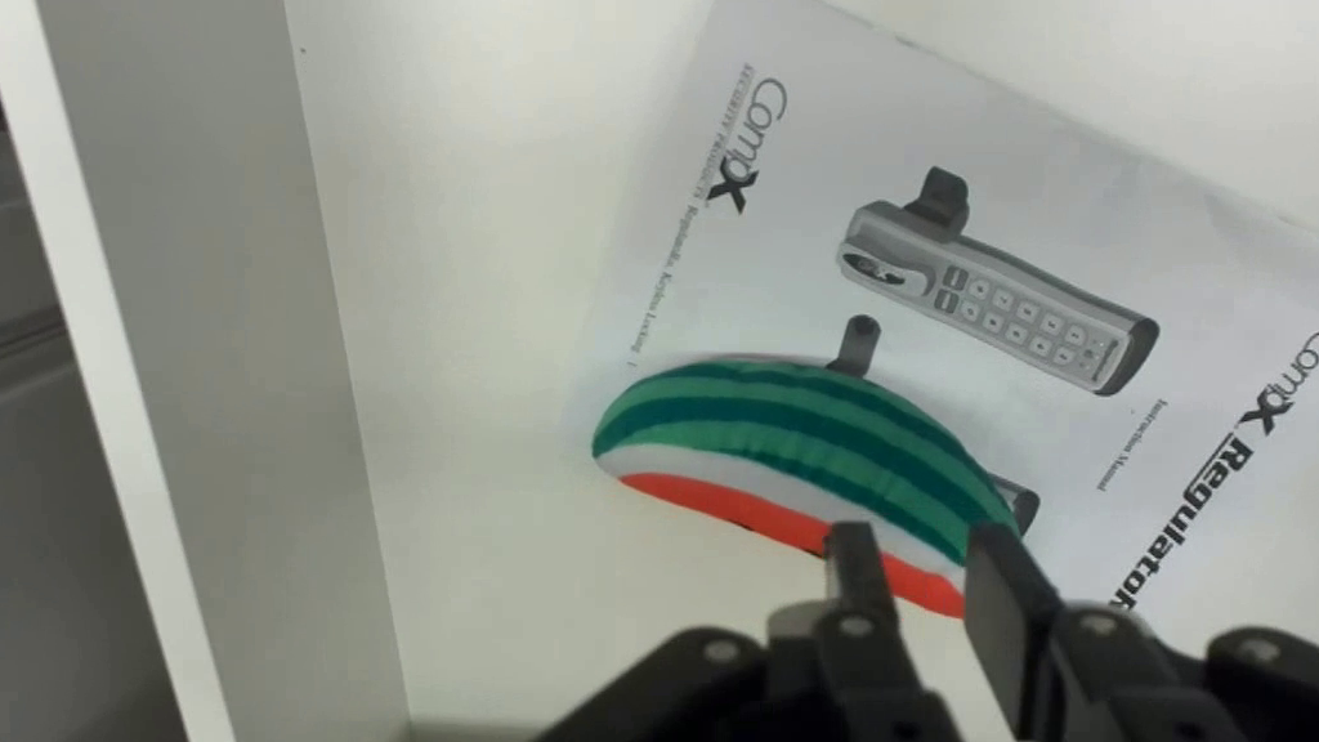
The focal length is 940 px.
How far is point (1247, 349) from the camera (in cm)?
27.9
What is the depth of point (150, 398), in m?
0.223
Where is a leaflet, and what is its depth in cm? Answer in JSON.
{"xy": [1074, 232], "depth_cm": 26.9}
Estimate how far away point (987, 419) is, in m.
0.293
